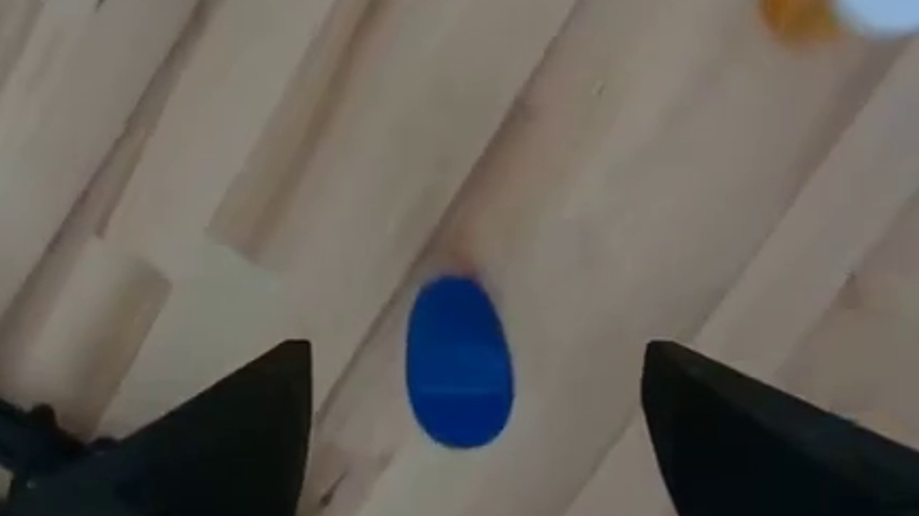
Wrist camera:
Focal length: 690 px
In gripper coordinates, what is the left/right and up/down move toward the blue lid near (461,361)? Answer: right: 0.3 cm and down: 6.4 cm
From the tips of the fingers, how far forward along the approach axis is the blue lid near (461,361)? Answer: 12.2 cm
